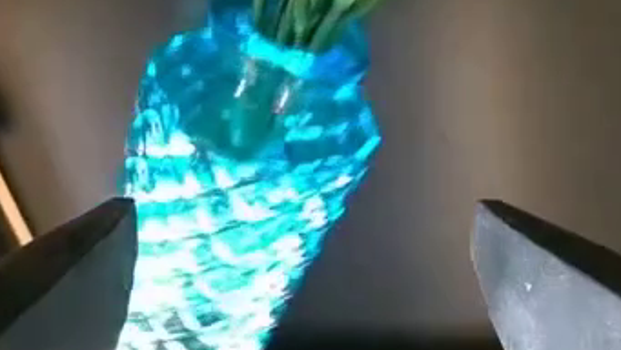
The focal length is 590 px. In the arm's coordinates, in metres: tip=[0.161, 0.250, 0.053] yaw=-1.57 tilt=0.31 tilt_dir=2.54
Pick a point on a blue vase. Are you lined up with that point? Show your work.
Blue vase: at (246, 188)
Where the gripper would land: (319, 194)
Gap right in the picture ≈ -0.014 m
Gap up in the picture ≈ 0.002 m
Picture right, in the arm's axes = (cos(yaw), sin(yaw)) = (cos(-1.57), sin(-1.57)) = (0.001, -1.000)
Picture up, in the arm's axes = (-sin(yaw), cos(yaw)) = (1.000, 0.001)
Move = gap right · picture right + gap up · picture up = -0.014 · (0.001, -1.000) + 0.002 · (1.000, 0.001) = (0.002, 0.014) m
New position = tip + move = (0.161, 0.250) + (0.002, 0.014) = (0.163, 0.264) m
Length of the move = √(0.002² + 0.014²) = 0.014 m
Lined up (within 0.02 m)? 0.014 < 0.02, so yes
